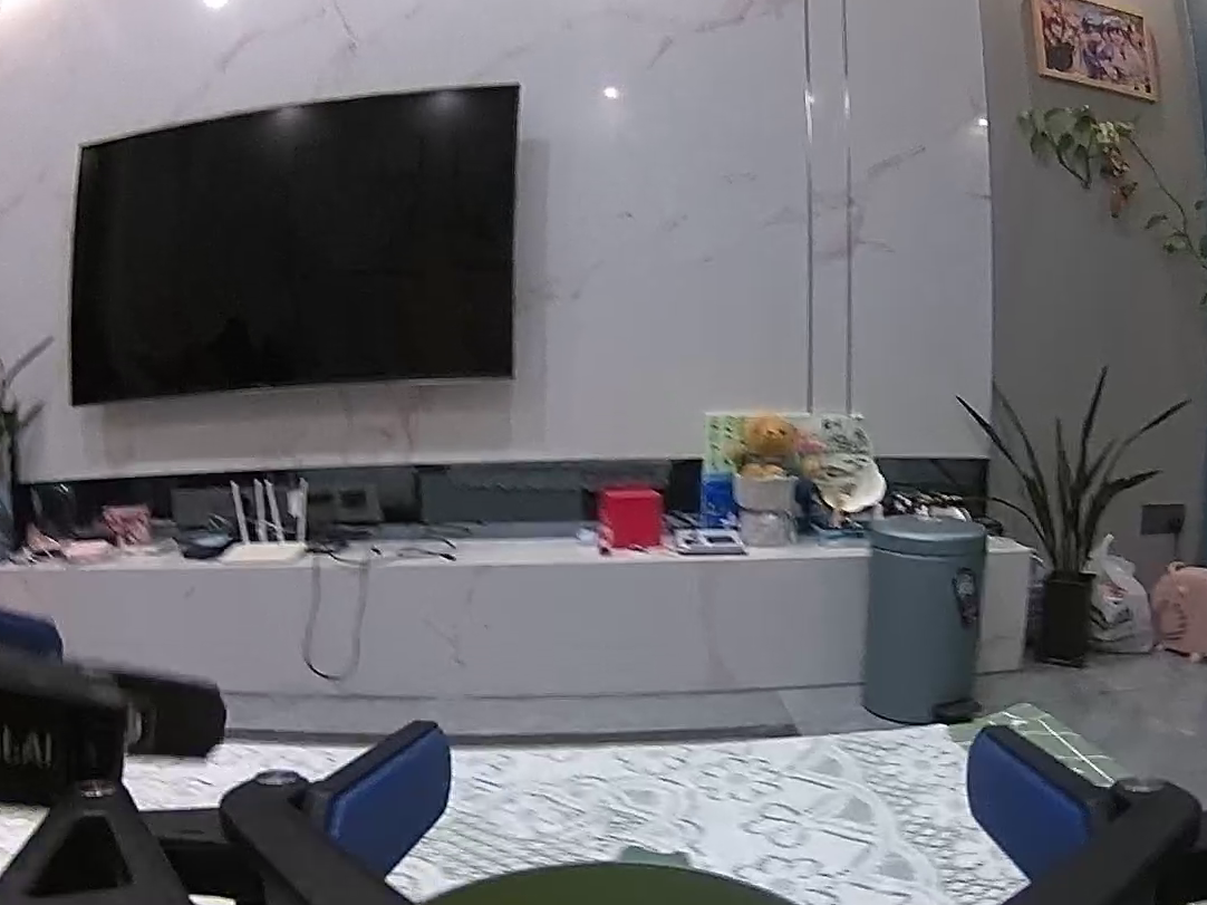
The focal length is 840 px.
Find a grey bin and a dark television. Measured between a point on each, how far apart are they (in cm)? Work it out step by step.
Grey bin: at (926, 619), depth ≈ 163.7 cm
Dark television: at (296, 246), depth ≈ 171.2 cm
Gap across the image ≈ 164.2 cm
Depth gap = 171.2 − 163.7 = 7.5 cm
Total distance = √(gap across the image² + depth gap²) = √(164.2² + 7.5²) = 164.4 cm
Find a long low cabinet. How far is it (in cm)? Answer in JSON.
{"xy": [502, 608], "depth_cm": 175.5}
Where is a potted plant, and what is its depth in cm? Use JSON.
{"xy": [1071, 508], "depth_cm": 194.5}
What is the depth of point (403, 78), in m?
1.732
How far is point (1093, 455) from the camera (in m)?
1.977
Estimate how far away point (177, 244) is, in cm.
166.1
